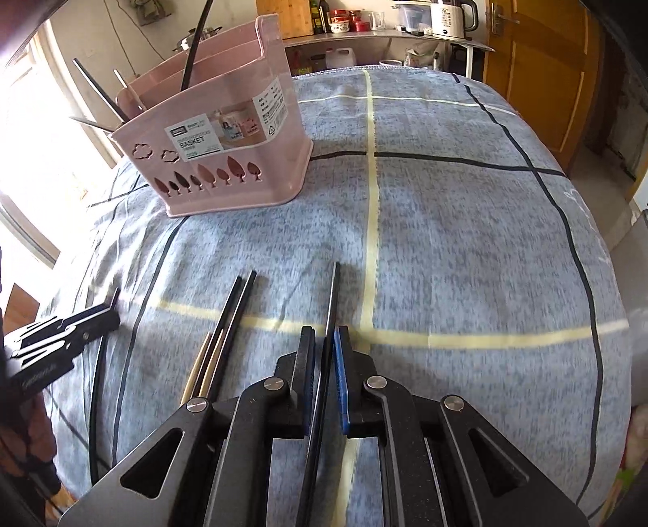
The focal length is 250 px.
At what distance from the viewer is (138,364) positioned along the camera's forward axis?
0.137 meters

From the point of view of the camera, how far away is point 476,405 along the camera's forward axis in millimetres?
93

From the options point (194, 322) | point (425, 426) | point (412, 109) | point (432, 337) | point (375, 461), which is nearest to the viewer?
point (425, 426)

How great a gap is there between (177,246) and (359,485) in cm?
21.0

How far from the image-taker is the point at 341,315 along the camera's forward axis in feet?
0.430

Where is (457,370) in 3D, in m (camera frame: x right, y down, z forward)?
(0.067, 0.049, 0.104)

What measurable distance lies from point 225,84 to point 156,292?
6.19 inches

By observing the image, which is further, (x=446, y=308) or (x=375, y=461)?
(x=446, y=308)

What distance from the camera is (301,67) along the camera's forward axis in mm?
1049

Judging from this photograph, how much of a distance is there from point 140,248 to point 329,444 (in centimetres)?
23.1

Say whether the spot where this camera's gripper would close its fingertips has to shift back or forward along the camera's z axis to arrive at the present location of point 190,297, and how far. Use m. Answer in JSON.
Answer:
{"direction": "forward", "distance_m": 0.028}

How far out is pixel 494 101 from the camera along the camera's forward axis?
0.798ft

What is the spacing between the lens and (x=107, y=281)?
0.187 meters

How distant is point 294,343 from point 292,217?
90 mm

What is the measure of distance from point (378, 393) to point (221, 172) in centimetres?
17.9

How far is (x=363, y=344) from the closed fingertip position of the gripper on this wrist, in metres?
0.022

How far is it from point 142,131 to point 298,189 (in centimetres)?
13.6

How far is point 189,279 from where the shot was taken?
0.542ft

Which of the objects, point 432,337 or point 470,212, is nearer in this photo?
point 432,337

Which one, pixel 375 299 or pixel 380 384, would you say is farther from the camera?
pixel 375 299

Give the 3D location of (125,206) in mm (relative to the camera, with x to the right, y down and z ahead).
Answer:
(-265, -89, 250)

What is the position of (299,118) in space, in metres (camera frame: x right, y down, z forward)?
(-0.021, -0.137, 0.192)

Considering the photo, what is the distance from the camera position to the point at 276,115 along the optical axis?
0.143 meters

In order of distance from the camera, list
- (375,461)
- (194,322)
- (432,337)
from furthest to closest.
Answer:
(194,322) → (432,337) → (375,461)

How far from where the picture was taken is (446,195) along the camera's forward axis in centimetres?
15.9

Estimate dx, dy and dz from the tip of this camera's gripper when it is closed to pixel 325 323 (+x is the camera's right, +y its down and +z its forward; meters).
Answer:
(0.001, -0.009, 0.001)

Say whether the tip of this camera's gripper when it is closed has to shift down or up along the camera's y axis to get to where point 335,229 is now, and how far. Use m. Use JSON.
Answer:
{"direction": "up", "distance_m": 0.064}
